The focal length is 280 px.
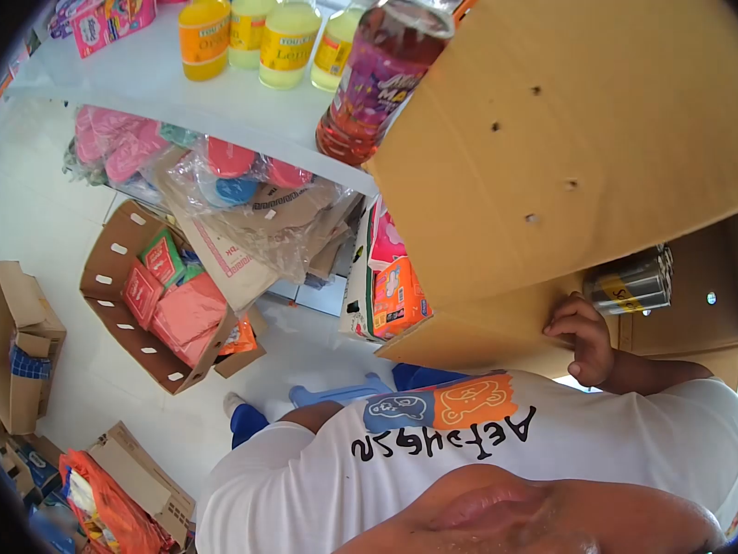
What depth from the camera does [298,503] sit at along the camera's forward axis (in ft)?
0.474

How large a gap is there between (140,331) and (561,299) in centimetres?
90.9

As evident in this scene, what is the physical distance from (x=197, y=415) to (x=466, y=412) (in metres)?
1.250

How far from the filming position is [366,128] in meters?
0.195

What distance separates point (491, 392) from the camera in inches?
9.61

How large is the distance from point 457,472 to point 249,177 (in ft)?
1.440

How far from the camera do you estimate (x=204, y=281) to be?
0.626 m

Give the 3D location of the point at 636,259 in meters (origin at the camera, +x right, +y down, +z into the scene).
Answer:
(0.382, -0.025, 0.269)

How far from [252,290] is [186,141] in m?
0.332

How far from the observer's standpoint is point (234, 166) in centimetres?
37.3

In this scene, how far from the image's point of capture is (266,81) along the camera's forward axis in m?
0.224

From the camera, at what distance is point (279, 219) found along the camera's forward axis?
46.5 centimetres

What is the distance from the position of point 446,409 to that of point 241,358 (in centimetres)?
67.1

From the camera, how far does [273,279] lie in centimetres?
49.5

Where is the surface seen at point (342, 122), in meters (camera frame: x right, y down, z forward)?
(-0.022, -0.118, 0.193)

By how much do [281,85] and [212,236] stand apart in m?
0.337

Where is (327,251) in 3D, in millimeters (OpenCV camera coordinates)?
(-82, -50, 558)

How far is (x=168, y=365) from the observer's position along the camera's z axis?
0.562 metres
